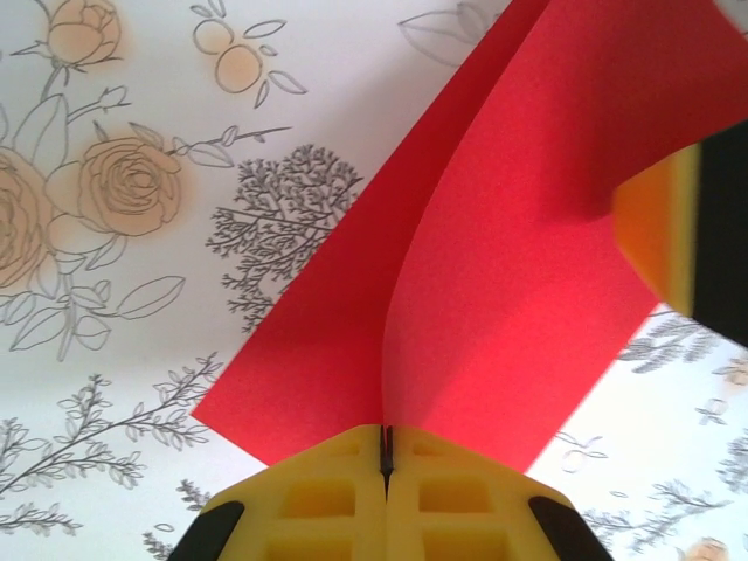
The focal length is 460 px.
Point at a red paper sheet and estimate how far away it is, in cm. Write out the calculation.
Pixel: (471, 291)
Opposite edges: (389, 159), (623, 342)
Size in pixels = √((623 - 389)² + (342 - 159)²) = 297 px
Physical size ≈ 9.3 cm
Depth = focal length · physical size / size in pixels = 460 · 9.3 / 297 = 14.4 cm
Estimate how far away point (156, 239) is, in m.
0.125
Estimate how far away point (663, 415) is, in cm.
15.0
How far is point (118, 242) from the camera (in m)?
0.124
